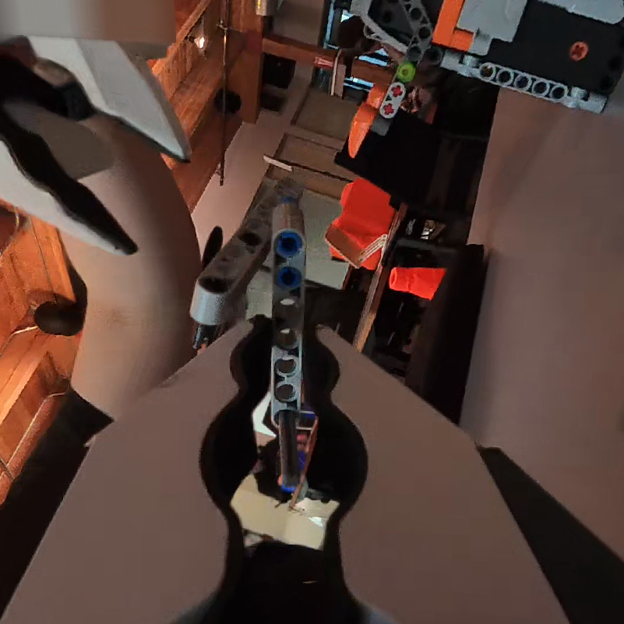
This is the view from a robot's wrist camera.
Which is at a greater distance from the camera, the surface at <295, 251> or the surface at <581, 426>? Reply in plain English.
Between the surface at <295, 251> and the surface at <581, 426>, the greater distance from the camera belongs to the surface at <581, 426>.
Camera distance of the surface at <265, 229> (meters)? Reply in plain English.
From where the picture was taken, the surface at <265, 229> is about 0.150 m away.
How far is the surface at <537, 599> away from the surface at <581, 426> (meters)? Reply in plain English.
Measured in 3D, the distance from the surface at <537, 599> to the surface at <581, 426> is 0.132 m.
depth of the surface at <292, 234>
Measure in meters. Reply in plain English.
Seen from the camera, the surface at <292, 234> lies at a depth of 0.141 m.
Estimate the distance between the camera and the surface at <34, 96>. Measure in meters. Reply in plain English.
The surface at <34, 96> sits 0.234 m from the camera.
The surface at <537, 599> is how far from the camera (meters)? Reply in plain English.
Seen from the camera, the surface at <537, 599> lies at a depth of 0.069 m.
